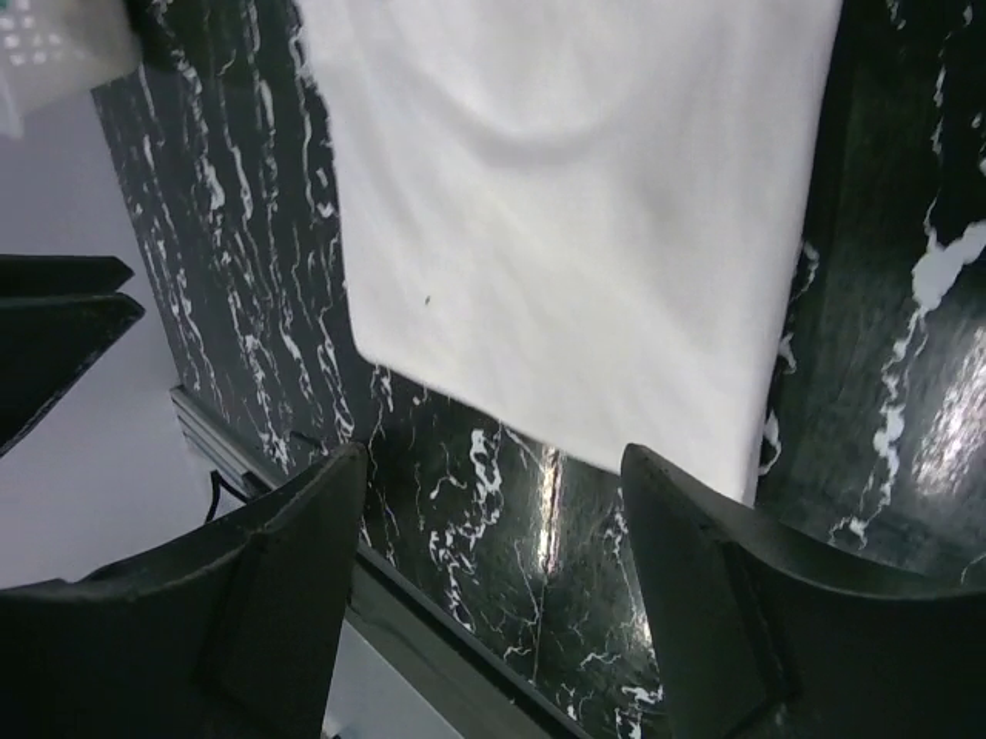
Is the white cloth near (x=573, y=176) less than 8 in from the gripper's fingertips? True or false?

true

